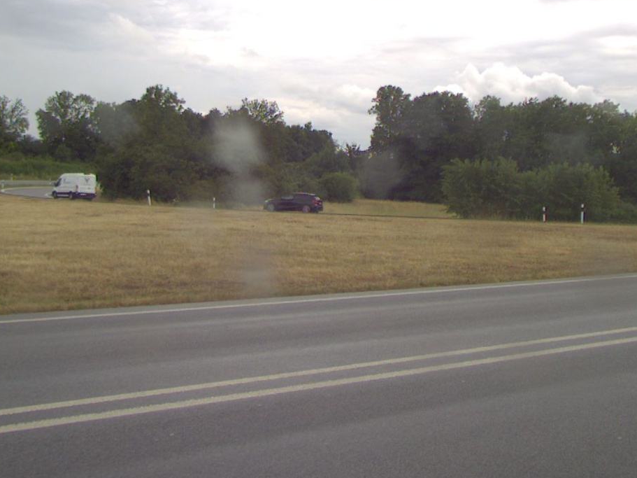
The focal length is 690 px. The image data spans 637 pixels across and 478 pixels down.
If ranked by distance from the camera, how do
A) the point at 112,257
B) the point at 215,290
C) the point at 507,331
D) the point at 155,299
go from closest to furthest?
the point at 507,331
the point at 155,299
the point at 215,290
the point at 112,257

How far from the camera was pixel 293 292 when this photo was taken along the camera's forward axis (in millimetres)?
11111

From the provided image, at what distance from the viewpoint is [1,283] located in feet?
36.4

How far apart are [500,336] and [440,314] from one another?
4.43 feet

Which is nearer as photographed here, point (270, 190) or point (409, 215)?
point (409, 215)

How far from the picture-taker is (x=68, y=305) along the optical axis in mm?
8958

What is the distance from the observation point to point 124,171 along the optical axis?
2770 inches

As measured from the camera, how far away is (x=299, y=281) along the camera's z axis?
11.7 metres

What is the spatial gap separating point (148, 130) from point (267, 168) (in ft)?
47.8

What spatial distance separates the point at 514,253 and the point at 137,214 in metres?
19.0

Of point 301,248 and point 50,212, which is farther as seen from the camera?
point 50,212

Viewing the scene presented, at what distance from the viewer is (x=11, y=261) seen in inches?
524

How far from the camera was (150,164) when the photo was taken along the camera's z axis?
6734cm

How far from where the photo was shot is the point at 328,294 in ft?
34.2

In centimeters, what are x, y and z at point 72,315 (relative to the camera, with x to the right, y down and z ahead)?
(-297, 89, 818)

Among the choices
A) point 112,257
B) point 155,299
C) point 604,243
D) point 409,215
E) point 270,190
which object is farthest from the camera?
point 270,190

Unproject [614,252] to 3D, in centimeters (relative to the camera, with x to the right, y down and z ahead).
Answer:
(831, 34, 2007)

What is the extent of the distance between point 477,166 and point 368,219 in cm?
3382

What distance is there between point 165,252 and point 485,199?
5062 cm

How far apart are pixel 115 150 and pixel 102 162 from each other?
465cm

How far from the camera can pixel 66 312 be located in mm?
8573

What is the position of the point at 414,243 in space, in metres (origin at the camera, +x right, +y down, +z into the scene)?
(2.76, 0.12, 20.09)
